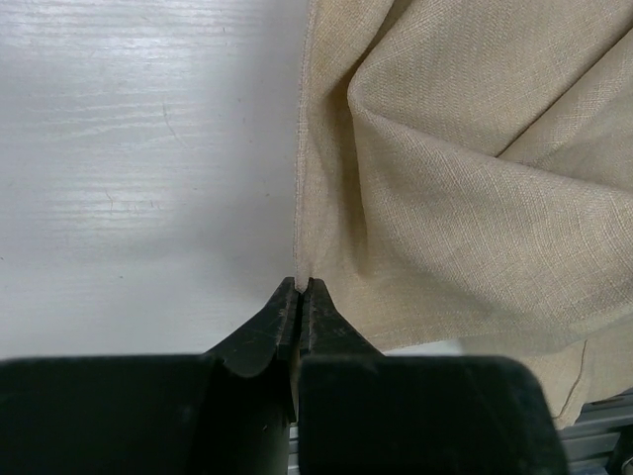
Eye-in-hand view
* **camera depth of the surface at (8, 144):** 15.7 centimetres
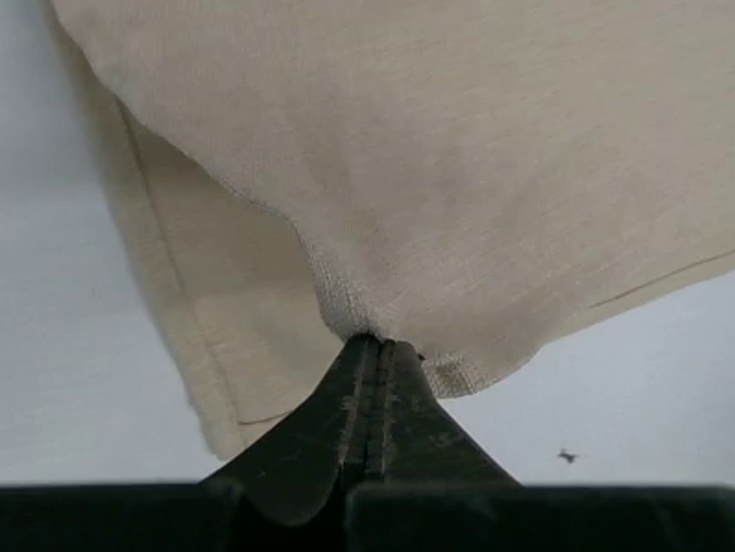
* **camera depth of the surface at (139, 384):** 20.9 centimetres
